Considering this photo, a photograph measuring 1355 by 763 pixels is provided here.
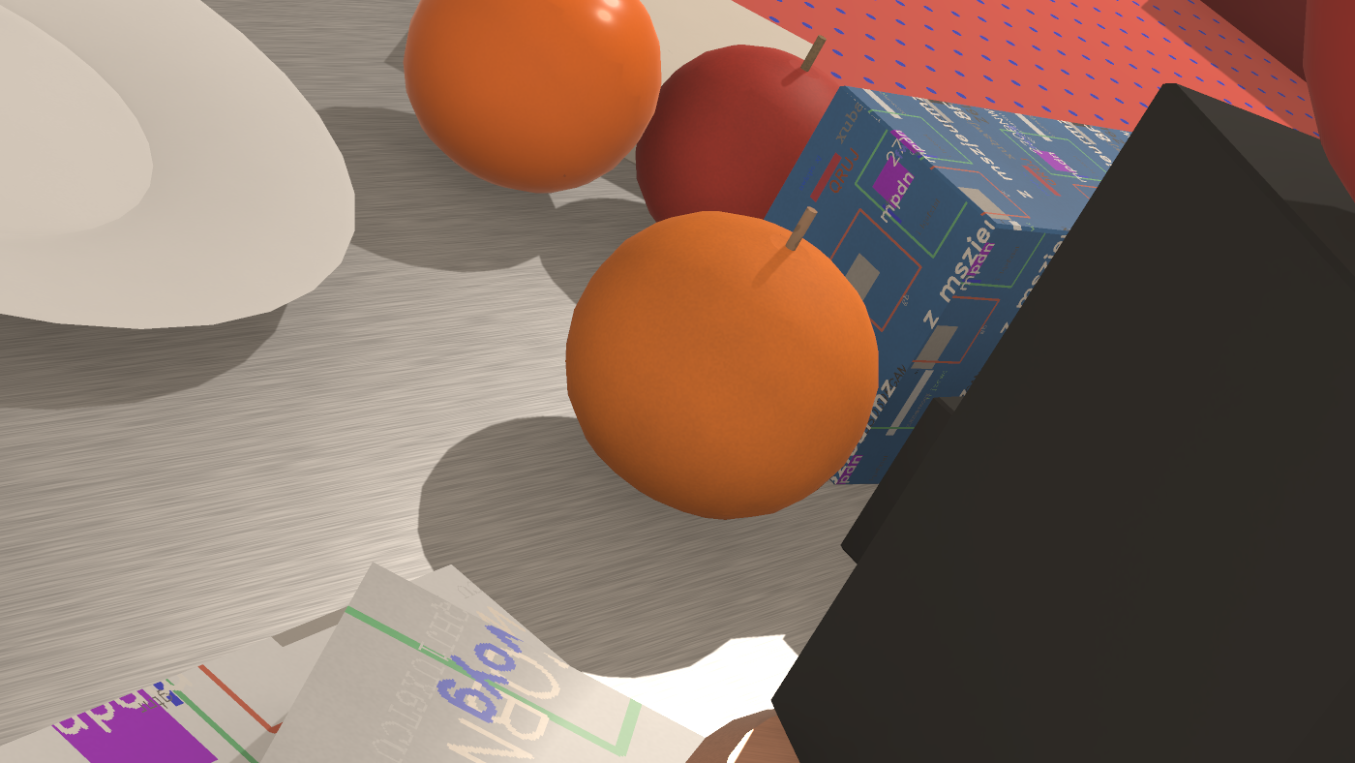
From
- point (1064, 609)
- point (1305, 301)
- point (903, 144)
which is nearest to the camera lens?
point (1305, 301)

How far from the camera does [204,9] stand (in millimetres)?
641

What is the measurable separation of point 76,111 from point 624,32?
5.65 inches

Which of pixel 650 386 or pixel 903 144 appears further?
pixel 903 144

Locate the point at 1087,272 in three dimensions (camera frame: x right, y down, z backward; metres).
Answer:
(0.046, -0.012, -0.280)

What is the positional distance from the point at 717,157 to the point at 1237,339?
41.3 cm

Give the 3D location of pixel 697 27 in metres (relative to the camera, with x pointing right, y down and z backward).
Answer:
(0.006, -0.112, -0.793)

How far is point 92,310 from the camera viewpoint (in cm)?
49.3

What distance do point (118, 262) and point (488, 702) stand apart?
205 mm

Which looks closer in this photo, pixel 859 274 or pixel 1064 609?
pixel 1064 609

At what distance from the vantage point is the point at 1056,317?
283 millimetres

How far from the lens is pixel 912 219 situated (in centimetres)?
60.4

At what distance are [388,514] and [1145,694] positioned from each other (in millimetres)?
276

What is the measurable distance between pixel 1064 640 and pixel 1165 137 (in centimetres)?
5.6

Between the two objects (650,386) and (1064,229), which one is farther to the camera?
(1064,229)

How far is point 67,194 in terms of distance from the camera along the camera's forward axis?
1.798ft

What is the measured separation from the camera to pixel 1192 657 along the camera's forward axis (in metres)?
0.251

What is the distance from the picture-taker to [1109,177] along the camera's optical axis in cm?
28.0

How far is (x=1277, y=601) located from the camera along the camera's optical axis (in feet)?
0.795

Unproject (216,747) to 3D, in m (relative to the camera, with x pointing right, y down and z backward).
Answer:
(-0.066, 0.053, -0.361)

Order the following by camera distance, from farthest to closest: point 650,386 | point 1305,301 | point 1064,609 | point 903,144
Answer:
point 903,144 > point 650,386 > point 1064,609 > point 1305,301

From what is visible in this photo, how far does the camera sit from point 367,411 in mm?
541

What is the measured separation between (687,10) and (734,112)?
14.8 cm
